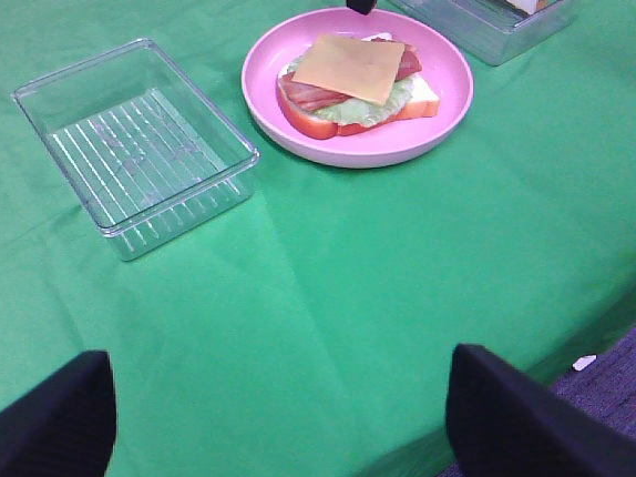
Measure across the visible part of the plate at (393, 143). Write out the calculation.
Actual size ≈ 20.7 cm
Opposite edges: (243, 87), (472, 87)
Size in pixels = 472 - 243 = 229 px
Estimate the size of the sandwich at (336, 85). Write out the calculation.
Actual size ≈ 13.6 cm
Opposite edges: (277, 99), (421, 65)
Size in pixels = sqrt((421 - 277)^2 + (99 - 65)^2) = 148 px
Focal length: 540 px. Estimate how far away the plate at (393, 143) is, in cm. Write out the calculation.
Distance from the camera = focal length * actual size / size in pixels = 540 * 20.7 / 229 = 48.8 cm
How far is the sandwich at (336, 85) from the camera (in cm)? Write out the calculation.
Distance from the camera = focal length * actual size / size in pixels = 540 * 13.6 / 148 = 49.6 cm
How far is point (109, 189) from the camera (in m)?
0.467
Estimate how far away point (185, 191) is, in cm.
40.1
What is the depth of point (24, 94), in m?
0.476
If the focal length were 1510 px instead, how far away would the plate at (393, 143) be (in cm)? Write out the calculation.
Distance from the camera = focal length * actual size / size in pixels = 1510 * 20.7 / 229 = 136.5 cm
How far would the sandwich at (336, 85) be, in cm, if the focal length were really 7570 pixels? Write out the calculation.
Distance from the camera = focal length * actual size / size in pixels = 7570 * 13.6 / 148 = 695.6 cm
